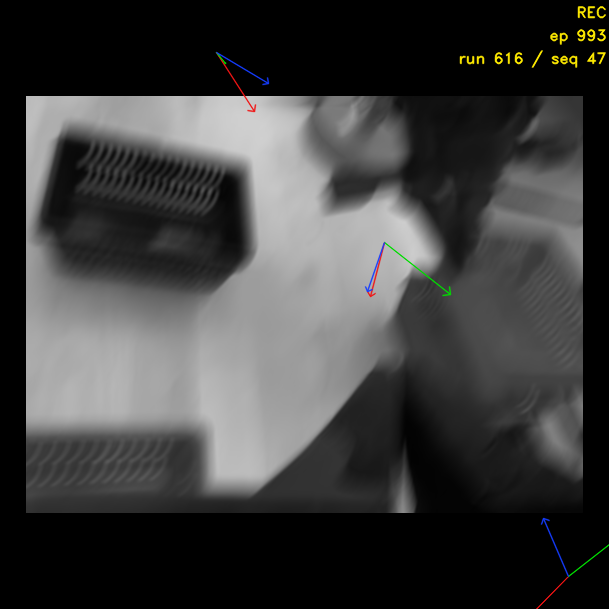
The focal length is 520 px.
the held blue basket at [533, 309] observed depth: 49.9 cm.
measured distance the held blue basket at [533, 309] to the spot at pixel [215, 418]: 32.2 cm.
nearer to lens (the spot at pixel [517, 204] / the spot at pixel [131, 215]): The spot at pixel [131, 215].
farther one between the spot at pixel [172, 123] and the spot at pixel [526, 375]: The spot at pixel [172, 123].
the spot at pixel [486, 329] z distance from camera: 39.1 cm.
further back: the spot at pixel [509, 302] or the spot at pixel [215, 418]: The spot at pixel [509, 302].
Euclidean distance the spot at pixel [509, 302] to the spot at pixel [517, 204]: 219.3 cm.
